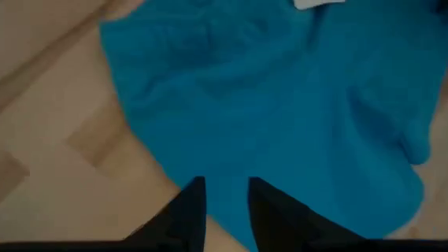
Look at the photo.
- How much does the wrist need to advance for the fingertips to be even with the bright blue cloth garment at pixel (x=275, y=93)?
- 4.7 inches
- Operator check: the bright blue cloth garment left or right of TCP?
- right
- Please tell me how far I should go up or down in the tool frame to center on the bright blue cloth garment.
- up by 0.9 inches
